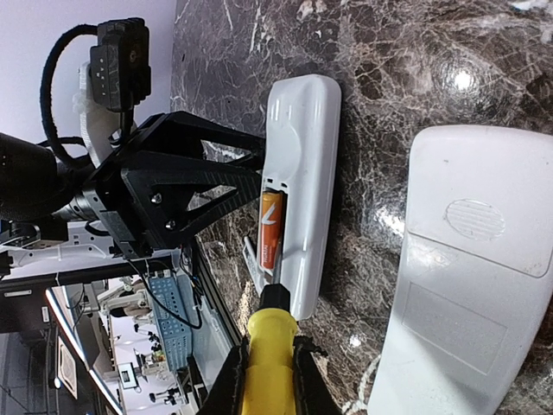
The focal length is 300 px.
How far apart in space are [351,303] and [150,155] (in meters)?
0.140

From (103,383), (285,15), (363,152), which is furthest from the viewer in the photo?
(103,383)

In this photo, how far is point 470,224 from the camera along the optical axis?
0.069 m

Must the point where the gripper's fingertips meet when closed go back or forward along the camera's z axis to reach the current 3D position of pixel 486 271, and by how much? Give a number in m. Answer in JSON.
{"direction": "back", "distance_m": 0.029}

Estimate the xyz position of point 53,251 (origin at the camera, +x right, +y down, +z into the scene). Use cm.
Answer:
(-35.4, 7.1, 39.5)

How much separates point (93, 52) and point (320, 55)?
0.124 meters

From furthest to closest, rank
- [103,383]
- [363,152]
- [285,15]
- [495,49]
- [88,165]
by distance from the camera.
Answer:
1. [103,383]
2. [88,165]
3. [285,15]
4. [363,152]
5. [495,49]

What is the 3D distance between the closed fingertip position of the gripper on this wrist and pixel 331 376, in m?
0.105

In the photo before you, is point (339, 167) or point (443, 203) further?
point (339, 167)

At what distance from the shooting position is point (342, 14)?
0.395 ft

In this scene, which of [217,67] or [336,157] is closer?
[336,157]

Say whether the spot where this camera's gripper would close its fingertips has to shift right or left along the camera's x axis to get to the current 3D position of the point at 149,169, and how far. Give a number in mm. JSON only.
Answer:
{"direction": "left", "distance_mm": 66}

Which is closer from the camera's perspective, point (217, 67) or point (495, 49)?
point (495, 49)

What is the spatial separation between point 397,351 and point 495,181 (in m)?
0.072

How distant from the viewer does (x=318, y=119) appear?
12.9cm

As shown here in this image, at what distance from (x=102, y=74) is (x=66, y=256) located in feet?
1.329

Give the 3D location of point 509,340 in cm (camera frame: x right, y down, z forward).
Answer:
(6.6, 3.6, 5.7)

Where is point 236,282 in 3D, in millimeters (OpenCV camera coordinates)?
(-35, 81, 317)

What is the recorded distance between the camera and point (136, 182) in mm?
156

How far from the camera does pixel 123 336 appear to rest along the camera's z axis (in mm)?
3220

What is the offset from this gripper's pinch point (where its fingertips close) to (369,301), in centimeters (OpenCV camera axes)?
(4.9, -0.6, 4.1)

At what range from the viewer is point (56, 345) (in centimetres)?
328.9

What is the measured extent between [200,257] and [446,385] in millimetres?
436

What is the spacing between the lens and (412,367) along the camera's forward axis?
3.55 inches

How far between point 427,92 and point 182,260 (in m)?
0.552

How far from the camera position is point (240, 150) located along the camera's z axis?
263 millimetres

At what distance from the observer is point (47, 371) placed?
2.971 m
